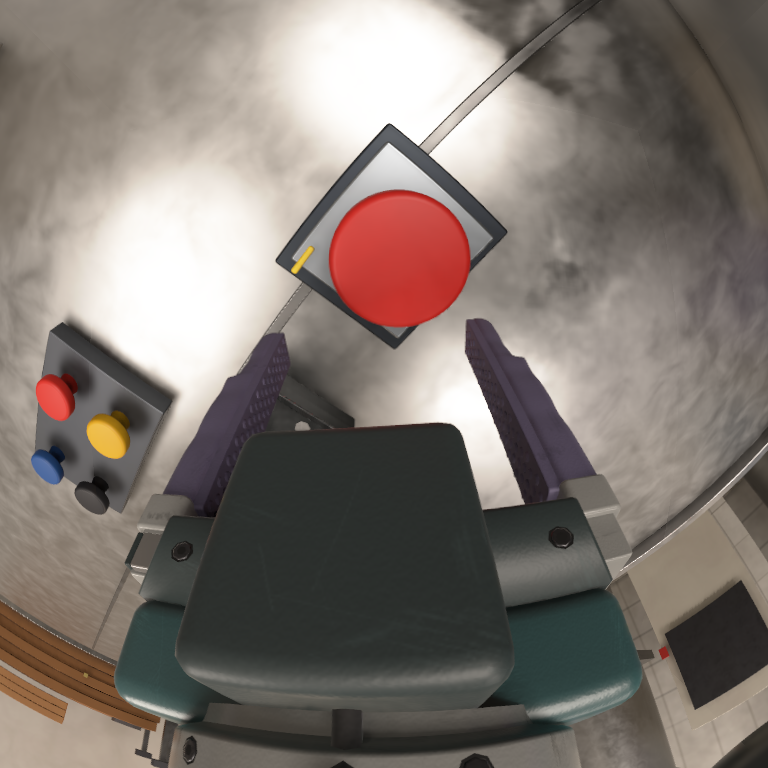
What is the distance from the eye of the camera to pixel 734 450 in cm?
44.1

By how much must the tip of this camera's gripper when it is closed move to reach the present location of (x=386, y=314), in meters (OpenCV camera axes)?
(0.005, -0.015, 0.013)

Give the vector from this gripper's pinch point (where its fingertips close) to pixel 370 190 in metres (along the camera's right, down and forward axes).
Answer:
(-0.004, -0.089, 0.023)

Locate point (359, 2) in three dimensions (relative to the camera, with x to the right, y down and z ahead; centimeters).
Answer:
(-1.7, -27.0, 16.7)

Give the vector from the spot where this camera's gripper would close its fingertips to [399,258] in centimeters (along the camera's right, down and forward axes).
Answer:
(1.1, -3.9, -0.1)

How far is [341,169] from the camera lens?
9.36 inches

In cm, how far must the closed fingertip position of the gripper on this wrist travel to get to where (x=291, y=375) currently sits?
17.6

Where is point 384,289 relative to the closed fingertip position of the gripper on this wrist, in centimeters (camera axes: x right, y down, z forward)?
(0.4, -2.6, 0.6)

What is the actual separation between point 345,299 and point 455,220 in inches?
2.52

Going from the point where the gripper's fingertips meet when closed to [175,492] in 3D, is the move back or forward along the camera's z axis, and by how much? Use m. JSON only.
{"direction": "back", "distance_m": 0.085}

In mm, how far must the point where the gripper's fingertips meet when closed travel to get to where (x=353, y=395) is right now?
176

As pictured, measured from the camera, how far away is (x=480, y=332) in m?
0.149

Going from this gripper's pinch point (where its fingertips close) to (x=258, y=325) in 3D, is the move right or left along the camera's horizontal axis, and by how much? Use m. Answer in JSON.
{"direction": "left", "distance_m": 0.101}

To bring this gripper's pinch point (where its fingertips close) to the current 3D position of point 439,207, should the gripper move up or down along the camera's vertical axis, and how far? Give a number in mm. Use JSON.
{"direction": "up", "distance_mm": 60}

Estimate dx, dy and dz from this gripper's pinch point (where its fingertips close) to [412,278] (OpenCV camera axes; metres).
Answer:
(0.017, -0.031, 0.004)

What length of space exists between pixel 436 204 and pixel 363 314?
63 millimetres

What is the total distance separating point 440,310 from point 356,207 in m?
0.064

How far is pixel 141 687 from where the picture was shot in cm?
3.4

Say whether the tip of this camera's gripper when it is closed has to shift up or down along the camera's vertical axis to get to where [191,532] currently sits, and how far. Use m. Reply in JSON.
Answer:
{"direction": "down", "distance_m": 0.047}

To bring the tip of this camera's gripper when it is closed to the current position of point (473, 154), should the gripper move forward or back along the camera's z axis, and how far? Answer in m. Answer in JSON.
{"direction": "forward", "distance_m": 0.067}
